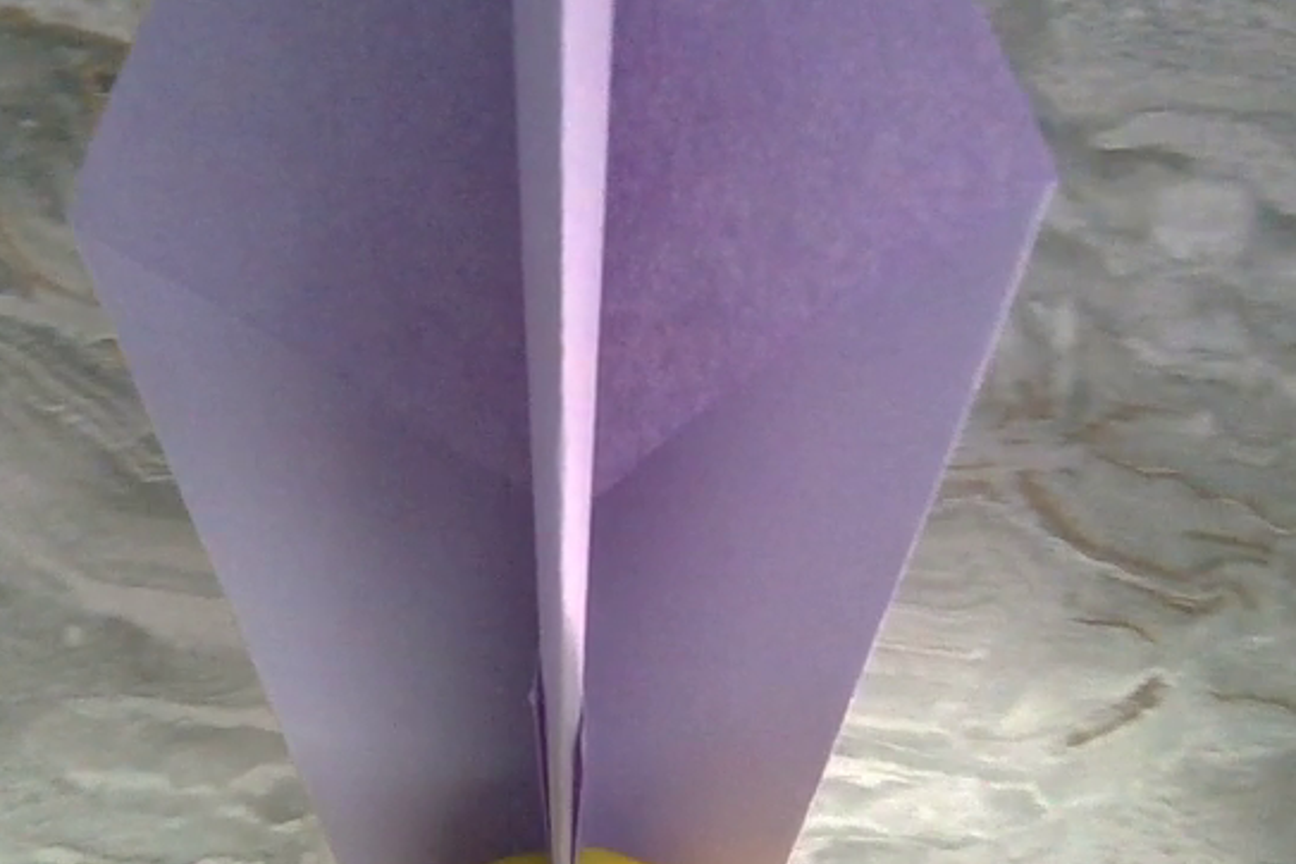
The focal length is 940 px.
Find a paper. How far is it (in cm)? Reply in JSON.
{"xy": [454, 478], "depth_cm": 6.9}
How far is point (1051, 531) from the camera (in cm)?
16.7
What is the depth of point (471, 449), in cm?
6.8
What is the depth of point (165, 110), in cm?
6.2
